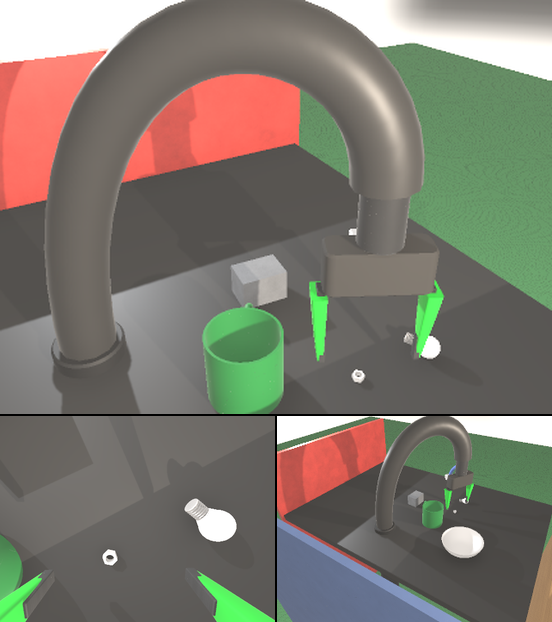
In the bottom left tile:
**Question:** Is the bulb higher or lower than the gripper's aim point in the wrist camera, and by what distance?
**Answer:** Target offset 4.1 cm up.

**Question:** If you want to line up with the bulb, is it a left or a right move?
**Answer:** Right, I think.

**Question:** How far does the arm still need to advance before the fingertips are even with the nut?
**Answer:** It's 3.0 cm.

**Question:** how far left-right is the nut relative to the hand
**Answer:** About 0.9 cm left.

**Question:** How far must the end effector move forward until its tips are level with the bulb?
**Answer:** About 0.9 cm.

